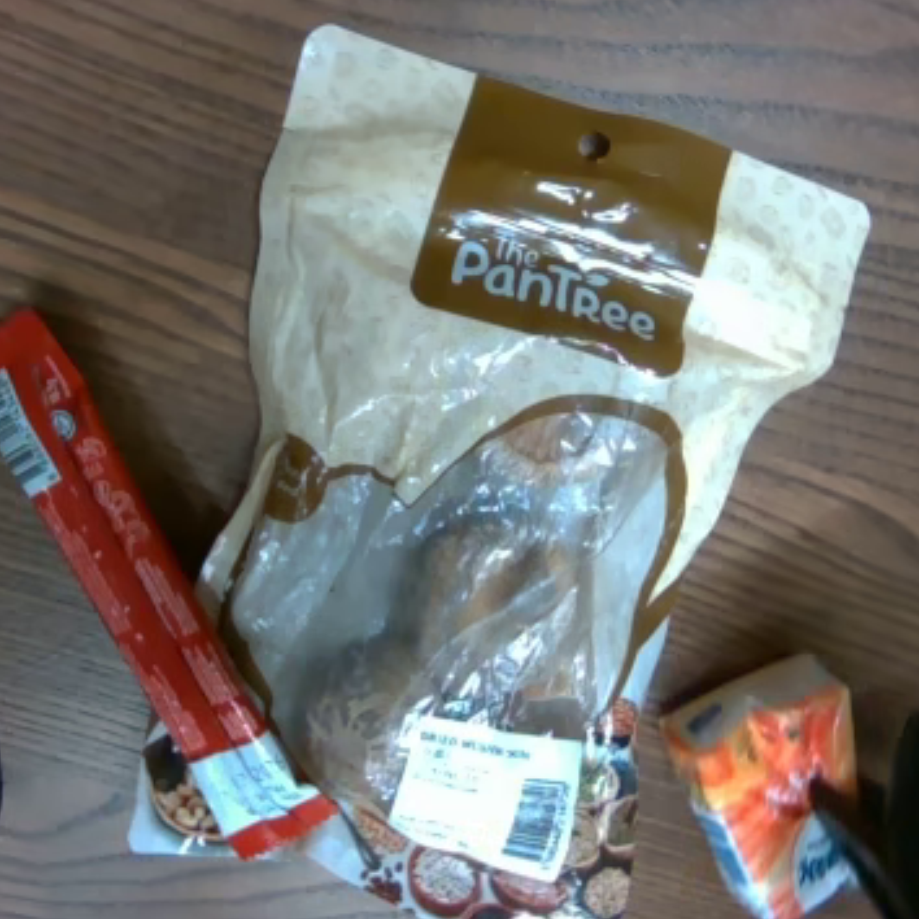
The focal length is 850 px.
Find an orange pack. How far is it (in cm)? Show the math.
Location: (756, 738)
Endpoints: (704, 827), (851, 763)
Size in pixels = sqrt((851 - 704)**2 + (827 - 763)**2) = 160 px
Real size ~ 4.7 cm
Depth = focal length * real size / size in pixels = 850 * 4.7 / 160 = 25.0 cm
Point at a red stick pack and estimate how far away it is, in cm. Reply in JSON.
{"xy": [11, 367], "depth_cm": 21.3}
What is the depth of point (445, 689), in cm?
21.7
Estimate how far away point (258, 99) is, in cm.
21.3
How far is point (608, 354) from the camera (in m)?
0.207
